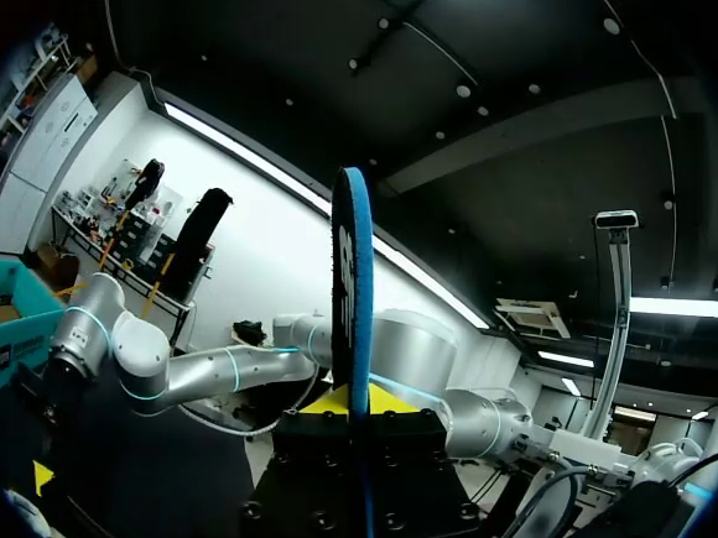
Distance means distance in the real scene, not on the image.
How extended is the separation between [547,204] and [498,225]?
0.83 m

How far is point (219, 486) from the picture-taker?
1.306 ft

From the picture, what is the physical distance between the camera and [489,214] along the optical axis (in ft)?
9.37

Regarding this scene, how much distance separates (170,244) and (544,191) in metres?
3.75

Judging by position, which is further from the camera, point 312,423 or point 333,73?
point 333,73

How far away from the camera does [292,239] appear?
3186 millimetres

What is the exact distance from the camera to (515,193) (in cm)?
230.2

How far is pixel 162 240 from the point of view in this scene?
2131 millimetres

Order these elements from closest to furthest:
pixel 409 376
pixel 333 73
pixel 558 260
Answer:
pixel 409 376 → pixel 333 73 → pixel 558 260

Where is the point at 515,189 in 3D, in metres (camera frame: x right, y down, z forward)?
(1.596, -0.838, 2.254)

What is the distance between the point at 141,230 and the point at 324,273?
2.31 meters

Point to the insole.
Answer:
(350, 303)

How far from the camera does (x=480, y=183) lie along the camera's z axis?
250.4 centimetres

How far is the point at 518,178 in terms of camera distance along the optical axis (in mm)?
2118

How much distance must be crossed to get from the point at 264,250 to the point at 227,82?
234.6cm

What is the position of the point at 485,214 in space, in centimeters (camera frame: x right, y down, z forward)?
(154.5, -68.5, 289.1)

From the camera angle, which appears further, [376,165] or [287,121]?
[376,165]

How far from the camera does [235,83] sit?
8.052ft
